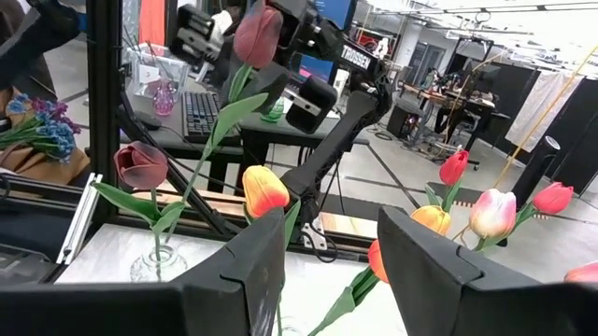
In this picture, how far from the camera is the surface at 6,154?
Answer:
0.828 m
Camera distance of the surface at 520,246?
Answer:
2.830 m
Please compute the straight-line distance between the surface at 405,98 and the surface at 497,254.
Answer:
3.274 m
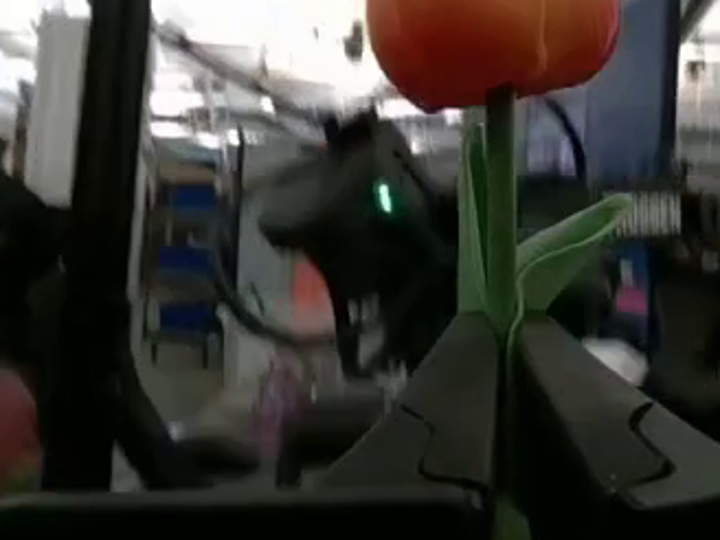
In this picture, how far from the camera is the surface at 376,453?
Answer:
0.065 m
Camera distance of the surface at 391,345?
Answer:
0.325 m
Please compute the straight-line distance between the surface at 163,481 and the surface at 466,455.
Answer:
0.469 m
